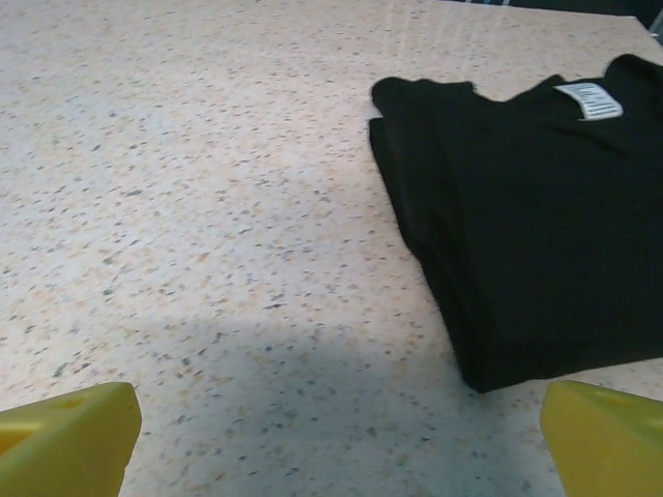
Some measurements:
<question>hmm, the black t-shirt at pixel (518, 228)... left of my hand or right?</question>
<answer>right</answer>
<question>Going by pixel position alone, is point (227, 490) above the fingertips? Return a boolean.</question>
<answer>false</answer>
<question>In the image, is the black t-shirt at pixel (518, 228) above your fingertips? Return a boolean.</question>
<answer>true</answer>
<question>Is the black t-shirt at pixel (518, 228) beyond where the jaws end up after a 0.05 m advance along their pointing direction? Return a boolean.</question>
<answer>true</answer>
